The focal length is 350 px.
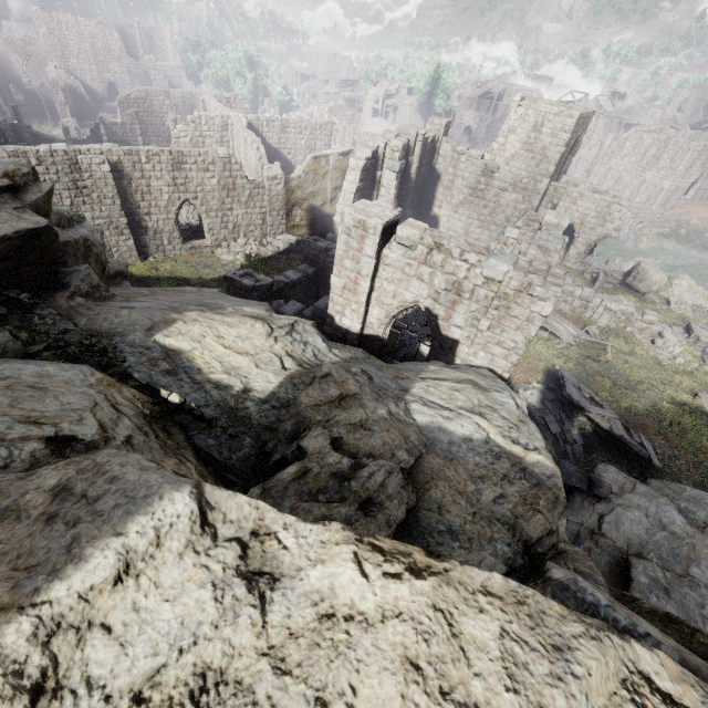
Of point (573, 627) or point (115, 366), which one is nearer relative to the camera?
point (573, 627)

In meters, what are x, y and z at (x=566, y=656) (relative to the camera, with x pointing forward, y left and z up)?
(1.72, -1.03, -1.47)

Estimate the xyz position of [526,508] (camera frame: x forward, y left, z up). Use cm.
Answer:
(444, -216, -193)

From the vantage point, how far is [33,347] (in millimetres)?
4855

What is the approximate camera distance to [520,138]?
26.7 meters

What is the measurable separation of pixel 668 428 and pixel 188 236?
31.1 metres

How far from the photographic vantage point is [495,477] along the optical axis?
15.4 feet

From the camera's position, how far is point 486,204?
25.6m

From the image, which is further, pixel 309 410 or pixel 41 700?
pixel 309 410

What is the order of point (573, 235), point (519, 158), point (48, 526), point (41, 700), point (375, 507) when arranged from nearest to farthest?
point (41, 700)
point (48, 526)
point (375, 507)
point (519, 158)
point (573, 235)

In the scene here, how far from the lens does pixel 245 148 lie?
2766 centimetres

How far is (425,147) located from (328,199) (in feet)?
25.4

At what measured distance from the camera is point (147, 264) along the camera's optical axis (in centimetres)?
2280

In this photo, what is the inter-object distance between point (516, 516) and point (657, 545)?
8912 millimetres

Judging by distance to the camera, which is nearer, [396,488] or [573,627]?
[573,627]

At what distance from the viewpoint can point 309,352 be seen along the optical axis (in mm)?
6586

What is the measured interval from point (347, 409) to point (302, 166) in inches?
972

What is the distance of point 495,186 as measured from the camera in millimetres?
24797

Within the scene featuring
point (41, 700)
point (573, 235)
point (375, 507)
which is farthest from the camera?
point (573, 235)

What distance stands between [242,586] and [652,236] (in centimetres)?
5556

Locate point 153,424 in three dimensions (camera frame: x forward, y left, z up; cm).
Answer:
(420, 238, -83)

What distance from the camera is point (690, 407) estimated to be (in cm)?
1625

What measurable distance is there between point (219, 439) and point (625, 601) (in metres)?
7.81
